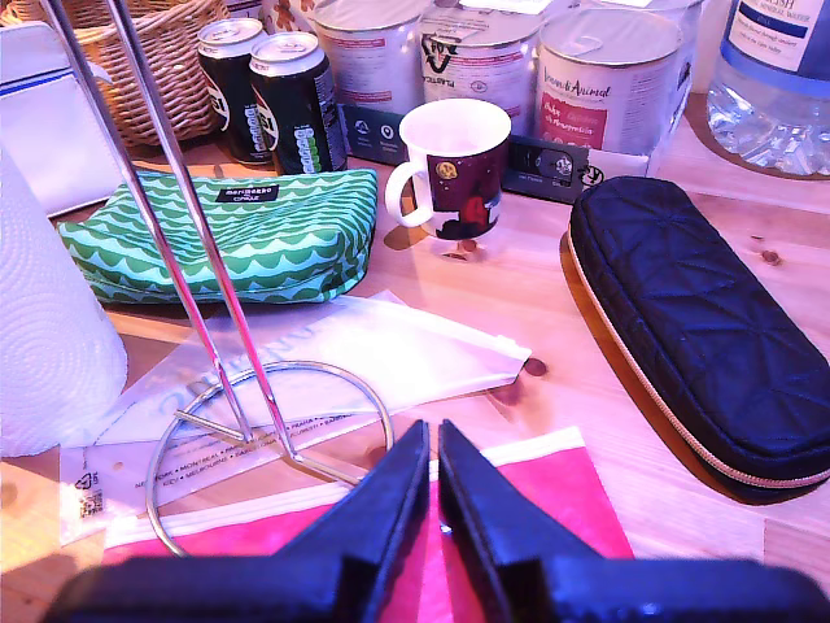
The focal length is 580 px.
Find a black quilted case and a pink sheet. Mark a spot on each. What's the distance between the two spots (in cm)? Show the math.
Black quilted case: at (700, 323), depth ≈ 32.5 cm
Pink sheet: at (579, 501), depth ≈ 30.3 cm
Gap across the image ≈ 11.7 cm
Depth gap = 32.5 - 30.3 = 2.2 cm
Straight-line distance = √(gap across the image² + depth gap²) = √(11.7² + 2.2²) = 11.9 cm
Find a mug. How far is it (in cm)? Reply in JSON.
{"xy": [457, 165], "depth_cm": 40.8}
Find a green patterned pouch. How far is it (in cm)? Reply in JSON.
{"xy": [234, 235], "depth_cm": 43.2}
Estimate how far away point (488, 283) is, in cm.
42.4
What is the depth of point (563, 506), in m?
0.301
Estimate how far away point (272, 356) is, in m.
0.387
